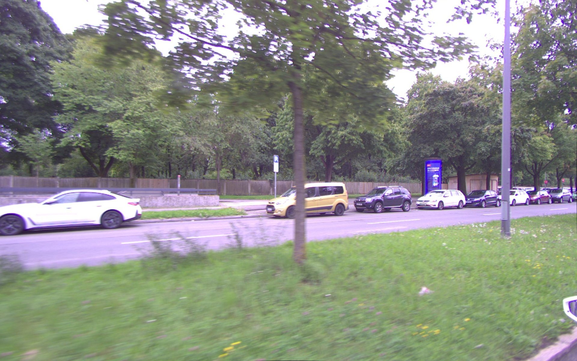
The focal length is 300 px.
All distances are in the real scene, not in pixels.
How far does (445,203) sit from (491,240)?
17158mm

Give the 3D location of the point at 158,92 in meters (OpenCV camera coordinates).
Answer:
(-1.77, -1.16, 3.96)

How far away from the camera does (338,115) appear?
15.6ft

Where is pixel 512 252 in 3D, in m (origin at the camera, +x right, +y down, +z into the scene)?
(4.03, 1.22, 5.38)

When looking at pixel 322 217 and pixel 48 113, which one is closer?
pixel 322 217

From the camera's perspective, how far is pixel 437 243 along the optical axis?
5776 millimetres

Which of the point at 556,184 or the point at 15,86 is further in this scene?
the point at 556,184

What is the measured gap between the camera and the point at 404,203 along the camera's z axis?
65.6 feet

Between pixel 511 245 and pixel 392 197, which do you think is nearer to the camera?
pixel 511 245

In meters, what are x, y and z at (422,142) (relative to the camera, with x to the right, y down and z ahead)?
(13.64, -3.98, 30.53)

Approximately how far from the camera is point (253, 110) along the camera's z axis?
5343 millimetres

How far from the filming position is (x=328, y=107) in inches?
197

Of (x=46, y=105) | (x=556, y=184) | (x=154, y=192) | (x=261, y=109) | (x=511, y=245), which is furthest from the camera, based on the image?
(x=556, y=184)

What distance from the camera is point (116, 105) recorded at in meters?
23.8

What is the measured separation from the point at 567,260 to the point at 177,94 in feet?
22.0

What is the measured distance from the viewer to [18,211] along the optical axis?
1018 cm

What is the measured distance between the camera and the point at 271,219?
43.7 ft

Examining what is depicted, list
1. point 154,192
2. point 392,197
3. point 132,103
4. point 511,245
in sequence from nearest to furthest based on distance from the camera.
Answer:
point 511,245 < point 154,192 < point 392,197 < point 132,103

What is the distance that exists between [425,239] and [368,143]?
785 inches

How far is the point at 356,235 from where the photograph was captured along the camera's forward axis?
23.4 feet

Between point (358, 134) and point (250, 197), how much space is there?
10.6 metres

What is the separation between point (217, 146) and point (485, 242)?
969 inches

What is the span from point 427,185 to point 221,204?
18653mm
